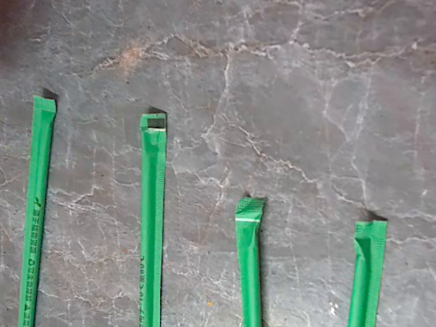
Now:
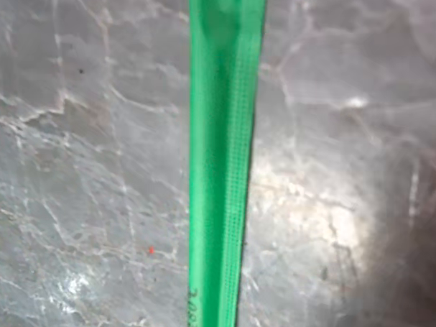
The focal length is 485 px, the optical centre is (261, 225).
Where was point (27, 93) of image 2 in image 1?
[78, 189]
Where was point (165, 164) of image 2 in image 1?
[133, 207]
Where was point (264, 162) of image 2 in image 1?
[169, 197]
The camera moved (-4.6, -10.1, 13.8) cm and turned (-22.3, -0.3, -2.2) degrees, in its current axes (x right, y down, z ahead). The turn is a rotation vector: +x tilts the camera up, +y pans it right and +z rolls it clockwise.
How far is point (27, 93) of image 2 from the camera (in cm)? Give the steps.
Same point in image 1: (78, 189)
Lens distortion: small, but non-square pixels can throw off triangulation
Depth ≈ 12.1 cm
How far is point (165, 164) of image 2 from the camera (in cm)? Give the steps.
Same point in image 1: (133, 207)
Lens distortion: small, but non-square pixels can throw off triangulation
Depth ≈ 10.9 cm
